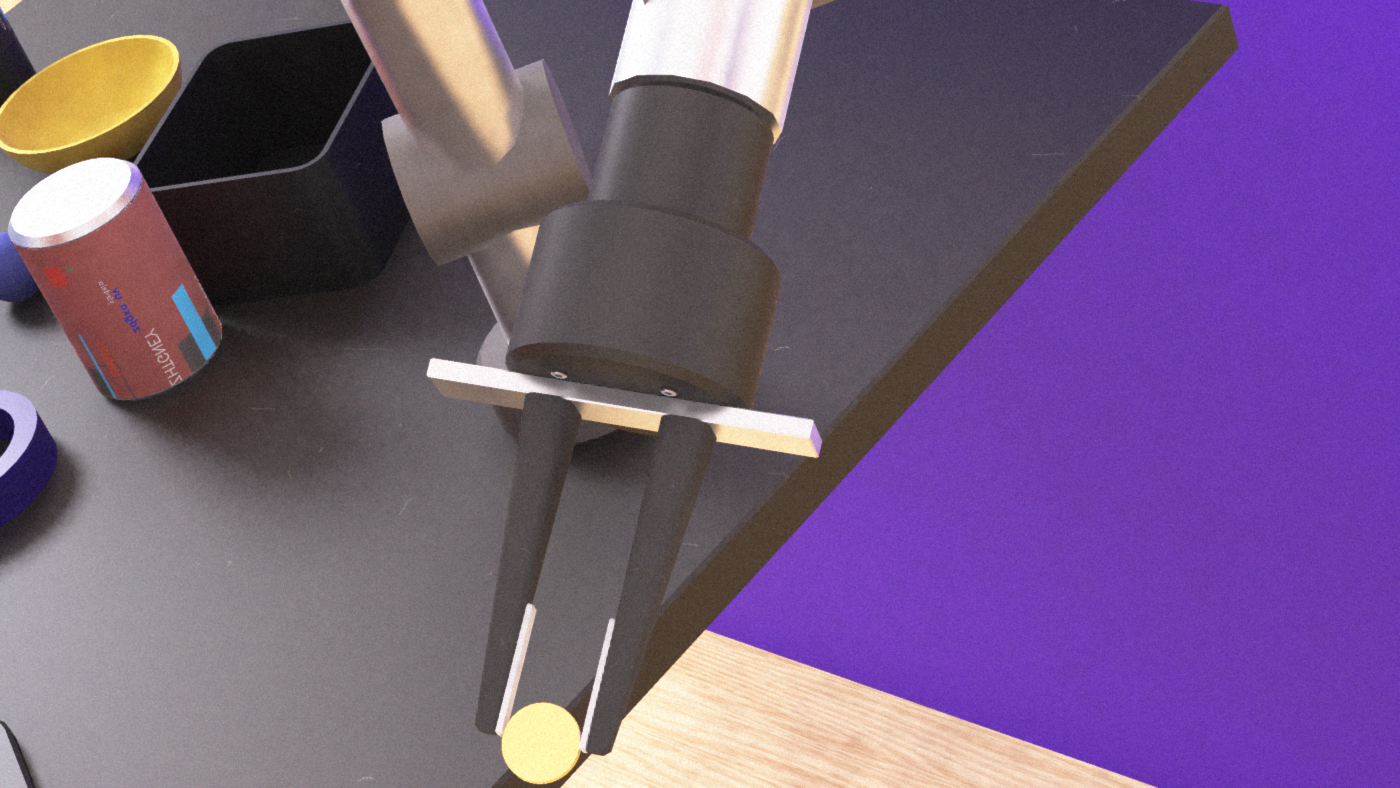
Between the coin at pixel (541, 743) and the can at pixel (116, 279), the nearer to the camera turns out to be the coin.
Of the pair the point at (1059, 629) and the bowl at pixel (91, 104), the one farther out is the point at (1059, 629).
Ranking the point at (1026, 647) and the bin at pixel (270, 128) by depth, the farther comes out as the point at (1026, 647).
